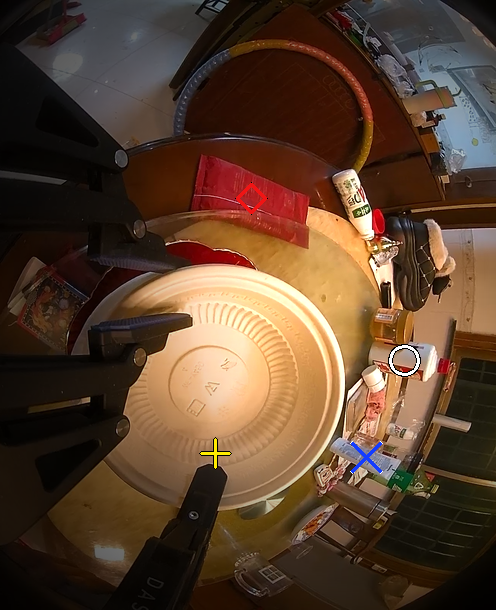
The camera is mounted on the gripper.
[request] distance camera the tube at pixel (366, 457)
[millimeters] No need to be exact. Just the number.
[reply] 345
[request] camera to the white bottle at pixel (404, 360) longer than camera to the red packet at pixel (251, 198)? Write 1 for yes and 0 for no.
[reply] 1
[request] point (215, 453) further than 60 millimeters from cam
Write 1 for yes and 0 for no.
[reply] 1
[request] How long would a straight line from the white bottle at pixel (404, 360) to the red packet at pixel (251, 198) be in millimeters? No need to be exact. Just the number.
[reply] 414
